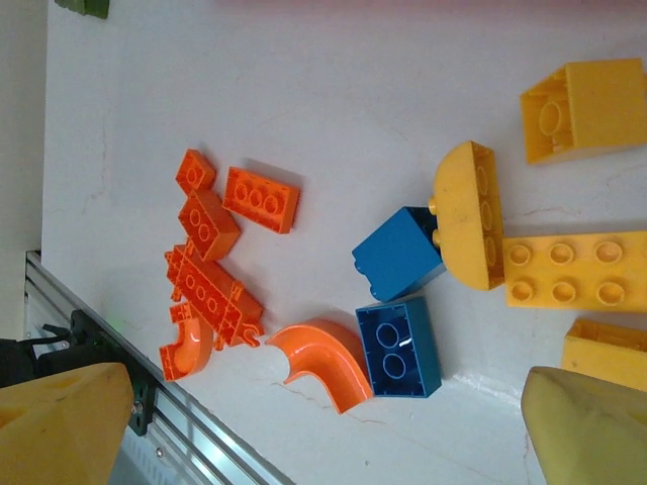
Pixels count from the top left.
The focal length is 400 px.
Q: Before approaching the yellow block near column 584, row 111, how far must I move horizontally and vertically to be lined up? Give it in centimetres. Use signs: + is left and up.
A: (-9.3, 5.1)
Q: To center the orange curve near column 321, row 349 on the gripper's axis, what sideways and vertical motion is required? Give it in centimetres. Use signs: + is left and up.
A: (0.2, -9.9)
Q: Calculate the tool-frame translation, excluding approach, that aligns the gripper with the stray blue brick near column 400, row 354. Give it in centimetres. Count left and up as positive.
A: (-3.8, -7.0)
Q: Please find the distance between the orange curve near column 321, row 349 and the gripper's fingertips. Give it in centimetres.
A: 15.8
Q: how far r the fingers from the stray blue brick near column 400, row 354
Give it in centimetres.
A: 11.9
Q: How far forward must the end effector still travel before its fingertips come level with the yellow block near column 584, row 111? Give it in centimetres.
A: 8.0
